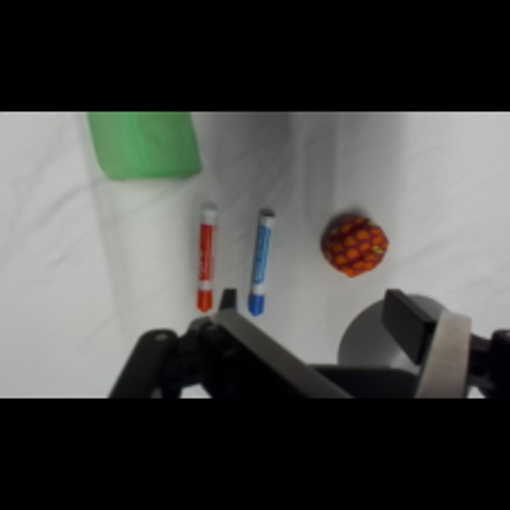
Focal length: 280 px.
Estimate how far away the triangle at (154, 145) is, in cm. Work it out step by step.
True size ≈ 9.9 cm
Endpoints: (94, 145), (196, 145)
Size in pixels = 196 - 94 = 102 px
Depth = focal length · true size / size in pixels = 280 · 9.9 / 102 = 27.2 cm
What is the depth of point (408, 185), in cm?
32.1
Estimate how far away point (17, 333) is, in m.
0.328
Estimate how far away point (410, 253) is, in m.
0.345
